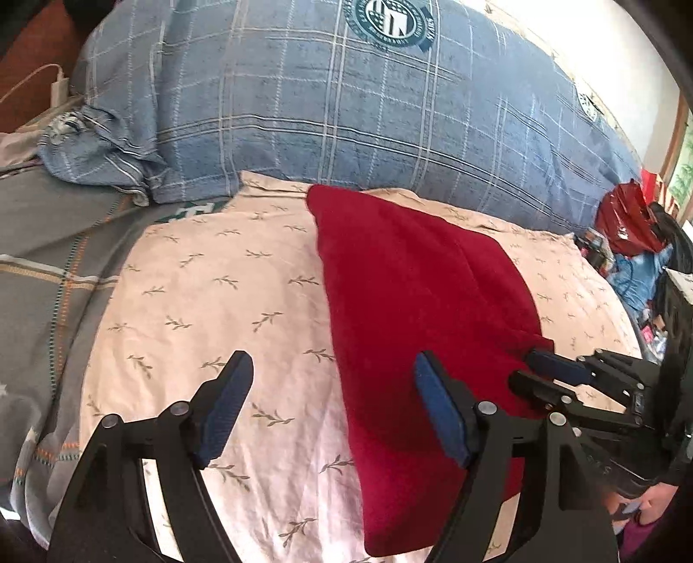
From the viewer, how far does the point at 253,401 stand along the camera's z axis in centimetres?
14.9

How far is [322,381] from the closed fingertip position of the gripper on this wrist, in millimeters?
48

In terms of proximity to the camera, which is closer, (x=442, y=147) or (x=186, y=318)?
(x=186, y=318)

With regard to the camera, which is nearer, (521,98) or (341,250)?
(341,250)

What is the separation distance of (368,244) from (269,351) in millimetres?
101

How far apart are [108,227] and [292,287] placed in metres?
0.24

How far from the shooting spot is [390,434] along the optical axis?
0.11 m

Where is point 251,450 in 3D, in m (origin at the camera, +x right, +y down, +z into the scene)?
(-0.048, 0.097, 0.128)

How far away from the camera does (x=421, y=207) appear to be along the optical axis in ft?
1.25

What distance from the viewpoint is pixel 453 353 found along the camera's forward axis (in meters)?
0.14

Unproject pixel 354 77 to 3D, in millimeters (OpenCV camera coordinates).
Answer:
(29, -294, 297)

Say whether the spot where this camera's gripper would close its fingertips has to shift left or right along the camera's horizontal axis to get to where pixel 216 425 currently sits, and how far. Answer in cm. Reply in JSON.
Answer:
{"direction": "left", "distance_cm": 3.6}

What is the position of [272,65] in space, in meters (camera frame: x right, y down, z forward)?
(-0.086, -0.303, 0.272)

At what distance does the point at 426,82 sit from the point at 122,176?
18.20 inches

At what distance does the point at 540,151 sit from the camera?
1.211 ft

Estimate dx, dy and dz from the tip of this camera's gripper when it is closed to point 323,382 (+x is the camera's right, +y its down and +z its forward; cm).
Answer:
(-0.7, 3.0, 3.7)

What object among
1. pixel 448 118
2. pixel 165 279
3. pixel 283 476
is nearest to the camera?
pixel 283 476

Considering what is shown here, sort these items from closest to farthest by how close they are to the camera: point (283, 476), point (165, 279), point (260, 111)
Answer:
point (283, 476) → point (165, 279) → point (260, 111)

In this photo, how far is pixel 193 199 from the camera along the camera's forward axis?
0.34 meters

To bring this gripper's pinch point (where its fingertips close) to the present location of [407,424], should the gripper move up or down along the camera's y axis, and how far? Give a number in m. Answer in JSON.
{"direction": "down", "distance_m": 0.034}

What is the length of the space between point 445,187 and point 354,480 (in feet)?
1.40

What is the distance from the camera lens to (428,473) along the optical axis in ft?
0.33

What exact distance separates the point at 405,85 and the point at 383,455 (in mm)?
442

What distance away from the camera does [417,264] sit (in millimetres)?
179

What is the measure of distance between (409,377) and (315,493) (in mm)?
88

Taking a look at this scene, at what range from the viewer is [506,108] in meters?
0.33

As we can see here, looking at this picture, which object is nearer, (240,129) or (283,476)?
(283,476)
